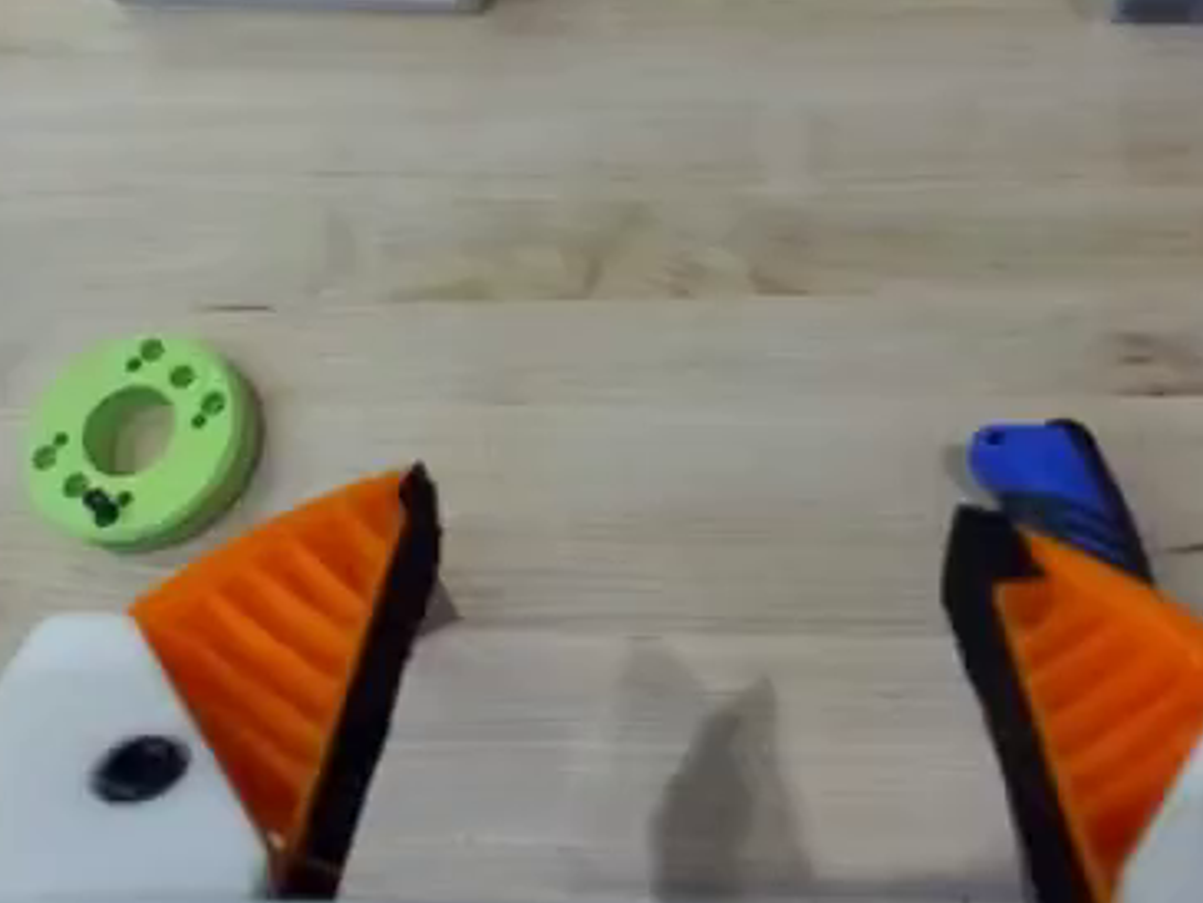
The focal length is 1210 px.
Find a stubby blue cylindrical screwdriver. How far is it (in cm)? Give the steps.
Pixel: (1053, 486)
Edges: (969, 438), (1129, 509)
Apparent size = sqrt((1129 - 969)**2 + (509 - 438)**2) = 175 px
Actual size ~ 5.8 cm
Depth = focal length * actual size / apparent size = 1210 * 5.8 / 175 = 40.1 cm
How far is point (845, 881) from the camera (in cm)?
40.3
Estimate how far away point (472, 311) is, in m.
0.494
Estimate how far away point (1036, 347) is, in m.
0.462
